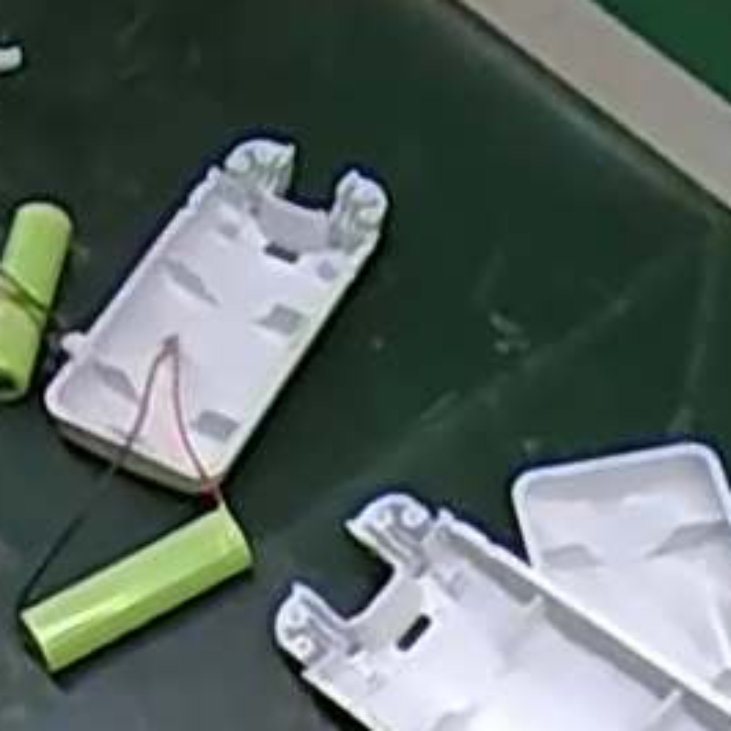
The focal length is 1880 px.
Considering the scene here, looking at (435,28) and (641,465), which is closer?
(641,465)

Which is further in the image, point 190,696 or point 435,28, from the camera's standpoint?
point 435,28

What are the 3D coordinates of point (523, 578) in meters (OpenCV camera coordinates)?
(0.032, 0.043, 0.378)

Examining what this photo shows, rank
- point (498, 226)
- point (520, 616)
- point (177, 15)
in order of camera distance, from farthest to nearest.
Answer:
point (177, 15), point (498, 226), point (520, 616)

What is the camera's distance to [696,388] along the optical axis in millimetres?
437

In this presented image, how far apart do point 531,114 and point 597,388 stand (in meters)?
0.085

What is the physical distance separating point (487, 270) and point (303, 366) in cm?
5.3

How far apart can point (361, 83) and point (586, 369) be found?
0.106m

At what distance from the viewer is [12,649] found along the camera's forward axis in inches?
15.32

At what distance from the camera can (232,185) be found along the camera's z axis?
46.0cm

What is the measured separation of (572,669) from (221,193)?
153 millimetres

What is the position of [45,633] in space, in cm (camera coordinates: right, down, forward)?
(-6.6, 5.6, 38.5)

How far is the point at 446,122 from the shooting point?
48.3 centimetres

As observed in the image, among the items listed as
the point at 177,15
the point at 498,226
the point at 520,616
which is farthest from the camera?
the point at 177,15

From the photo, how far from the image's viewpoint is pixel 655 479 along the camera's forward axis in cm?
41.0

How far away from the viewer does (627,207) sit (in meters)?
0.469

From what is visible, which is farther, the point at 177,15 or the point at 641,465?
the point at 177,15

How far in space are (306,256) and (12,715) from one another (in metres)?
0.135

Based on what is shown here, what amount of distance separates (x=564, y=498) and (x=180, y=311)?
101 millimetres

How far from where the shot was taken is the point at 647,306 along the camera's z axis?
17.73 inches

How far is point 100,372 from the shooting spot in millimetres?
424

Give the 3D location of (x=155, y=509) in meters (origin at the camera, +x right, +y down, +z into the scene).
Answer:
(-0.045, 0.031, 0.404)

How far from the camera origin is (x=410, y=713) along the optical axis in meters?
0.386
